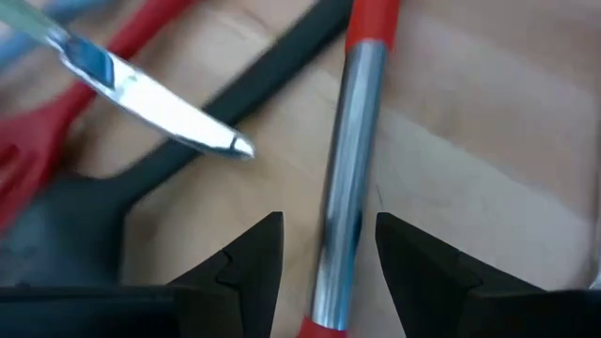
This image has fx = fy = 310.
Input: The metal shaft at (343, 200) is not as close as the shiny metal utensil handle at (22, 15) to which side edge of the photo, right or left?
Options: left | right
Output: left
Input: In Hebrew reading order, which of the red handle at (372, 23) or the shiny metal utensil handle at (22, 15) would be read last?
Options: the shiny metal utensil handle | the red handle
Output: the shiny metal utensil handle
